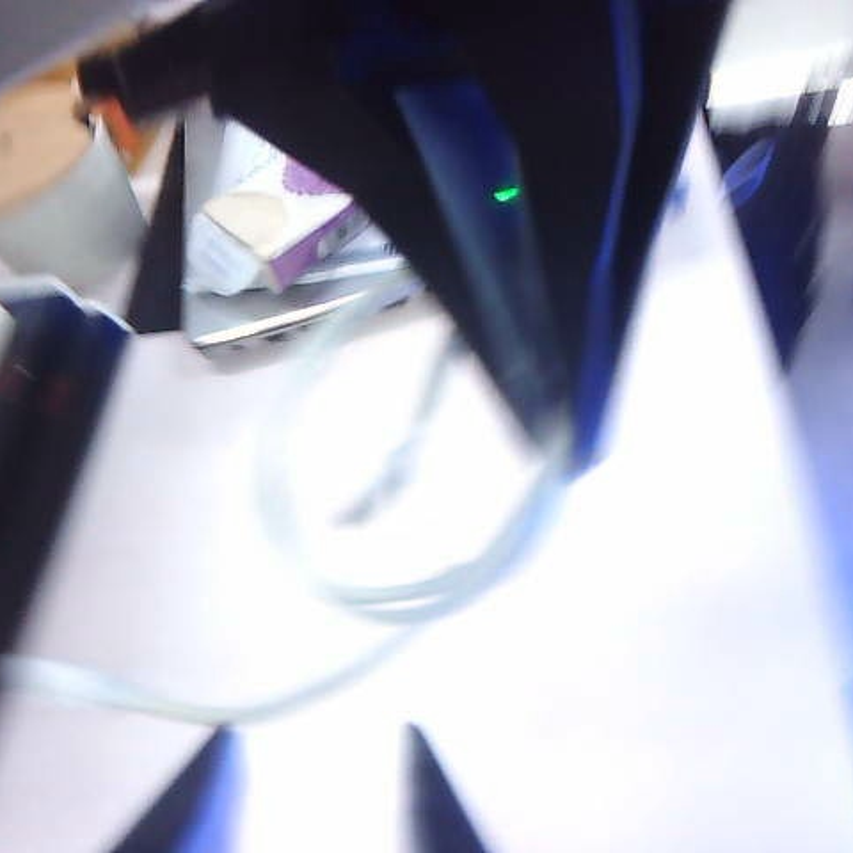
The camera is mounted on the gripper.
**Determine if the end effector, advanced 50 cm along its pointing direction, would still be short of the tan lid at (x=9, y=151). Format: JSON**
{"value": false}

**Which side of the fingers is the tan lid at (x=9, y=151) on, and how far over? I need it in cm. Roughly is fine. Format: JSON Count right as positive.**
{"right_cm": -20}

